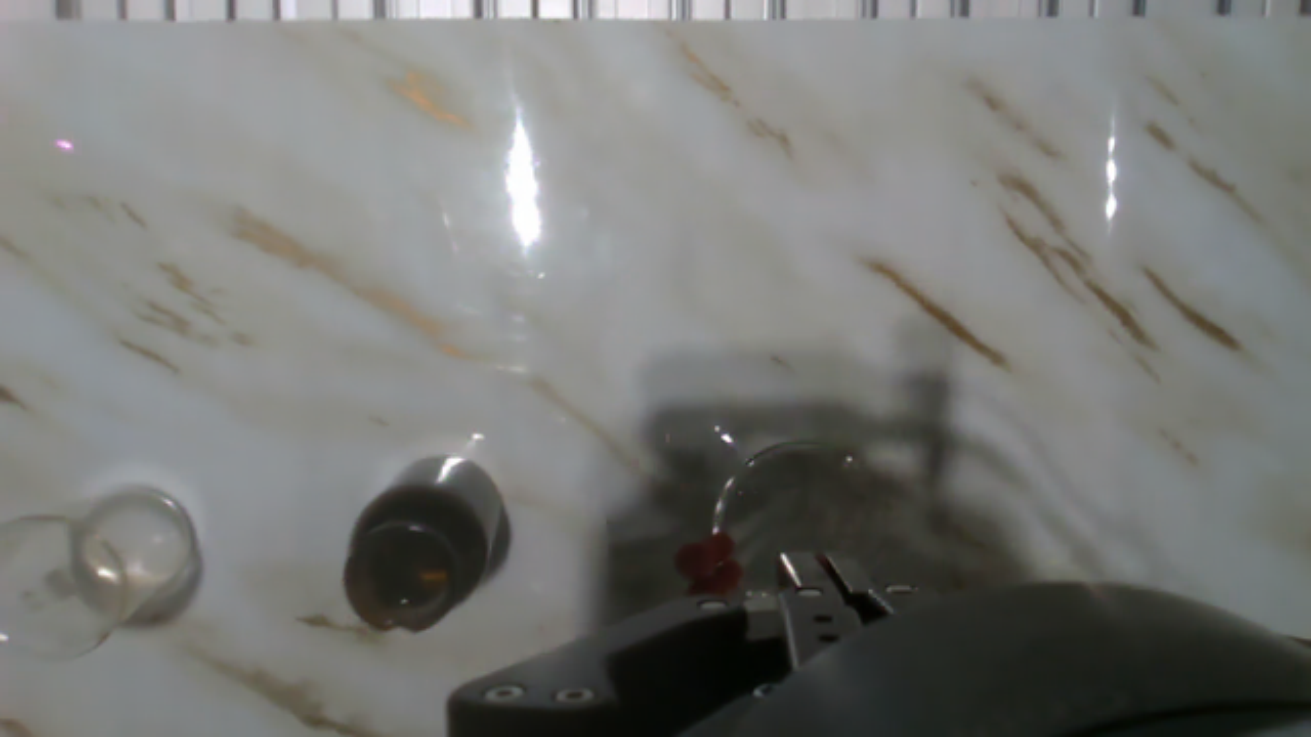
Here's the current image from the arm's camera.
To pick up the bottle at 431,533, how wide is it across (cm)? 5.4 centimetres
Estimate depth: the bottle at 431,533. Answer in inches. 13.7 inches
